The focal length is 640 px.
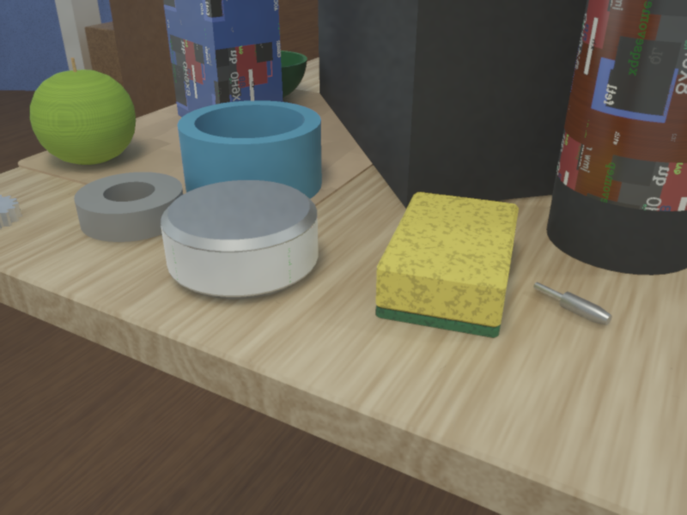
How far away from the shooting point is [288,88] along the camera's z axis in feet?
2.12

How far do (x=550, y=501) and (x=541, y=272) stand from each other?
154 mm

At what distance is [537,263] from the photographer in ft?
1.21

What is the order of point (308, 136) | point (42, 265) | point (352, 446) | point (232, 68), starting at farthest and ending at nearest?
1. point (232, 68)
2. point (308, 136)
3. point (42, 265)
4. point (352, 446)

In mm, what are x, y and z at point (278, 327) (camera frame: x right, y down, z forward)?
(-32, 35, 314)

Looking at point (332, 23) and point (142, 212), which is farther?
point (332, 23)

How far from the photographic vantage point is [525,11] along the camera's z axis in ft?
1.25

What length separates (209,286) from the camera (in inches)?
12.80

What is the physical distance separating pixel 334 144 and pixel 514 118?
0.17m

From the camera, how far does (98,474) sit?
1.28 metres

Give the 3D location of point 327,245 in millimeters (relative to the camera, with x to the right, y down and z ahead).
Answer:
(-10, -8, 388)

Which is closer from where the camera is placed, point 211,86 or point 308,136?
point 308,136

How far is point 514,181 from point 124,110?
291mm

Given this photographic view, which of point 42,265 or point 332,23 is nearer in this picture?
point 42,265

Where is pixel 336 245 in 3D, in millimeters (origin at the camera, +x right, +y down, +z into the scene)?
(-4, -8, 388)

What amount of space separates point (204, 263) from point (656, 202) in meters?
0.24

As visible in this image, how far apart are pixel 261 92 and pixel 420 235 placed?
28.1 cm

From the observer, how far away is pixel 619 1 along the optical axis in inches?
12.13

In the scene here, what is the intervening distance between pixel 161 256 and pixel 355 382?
0.523 feet

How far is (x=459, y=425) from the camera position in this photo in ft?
0.84

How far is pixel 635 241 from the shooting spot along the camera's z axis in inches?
13.74

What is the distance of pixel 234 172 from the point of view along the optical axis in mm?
408

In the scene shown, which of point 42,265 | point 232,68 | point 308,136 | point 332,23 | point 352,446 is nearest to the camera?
point 352,446
